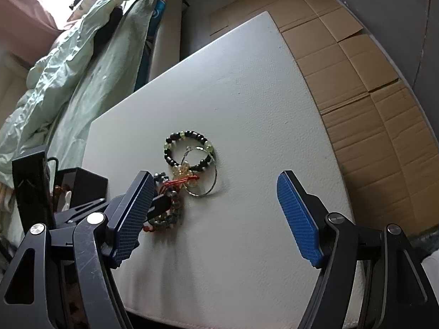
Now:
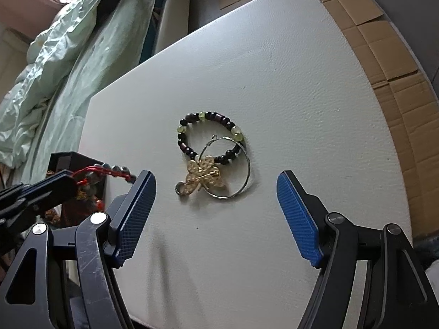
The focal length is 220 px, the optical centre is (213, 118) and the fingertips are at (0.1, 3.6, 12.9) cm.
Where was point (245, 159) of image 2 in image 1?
[215, 166]
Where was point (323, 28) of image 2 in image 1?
[279, 56]
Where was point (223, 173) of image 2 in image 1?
[199, 178]
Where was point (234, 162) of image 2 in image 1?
[207, 170]
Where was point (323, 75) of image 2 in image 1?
[276, 95]
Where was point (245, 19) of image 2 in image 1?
[220, 50]
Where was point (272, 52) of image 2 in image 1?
[239, 78]
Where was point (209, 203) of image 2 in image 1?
[189, 204]
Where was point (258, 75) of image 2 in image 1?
[227, 98]
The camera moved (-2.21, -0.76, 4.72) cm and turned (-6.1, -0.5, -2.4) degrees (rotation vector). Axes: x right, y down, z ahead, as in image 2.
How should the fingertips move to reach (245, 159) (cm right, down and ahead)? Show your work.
Same point in image 1: (215, 166)
Lens distortion: small
With the camera's turn undone = (215, 166) rotated by (6.1, 0.5, 2.4) degrees = (215, 142)
Parallax in x = 215 - 245 = -30 px
Pixels from centre = 215 - 213 = 2 px
Depth = (focal length · move right - pixels from centre · move ahead) / parallax = (220 · (-2.21) - 2 · 4.72) / (-30) = (-486.2 - 9.44) / (-30) = -495.64 / (-30) = 16.5 cm
Right of the camera = (x - centre x) · depth / focal length = (245 - 213) · 16.5 / 220 = 2.4 cm
Down from the camera = (y - centre y) · depth / focal length = (159 - 118) · 16.5 / 220 = 3.1 cm
From the fingertips = (right, down, depth) - fingertips = (2.4, 3.1, 16.5) - (0.1, 3.6, 12.9) = (2.3, -0.5, 3.6) cm
Would the fingertips close on that exact spot? no
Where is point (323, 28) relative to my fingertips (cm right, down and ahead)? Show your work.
Same point in image 1: (279, 56)
Lens distortion: too large to triangulate
Depth by eye ≈ 16.8 cm
Right of the camera ≈ 9.9 cm
Down from the camera ≈ -8.1 cm
From the fingertips = (right, down, depth) - fingertips = (9.9, -8.1, 16.8) - (0.1, 3.6, 12.9) = (9.8, -11.7, 3.9) cm
Would the fingertips close on that exact spot? no
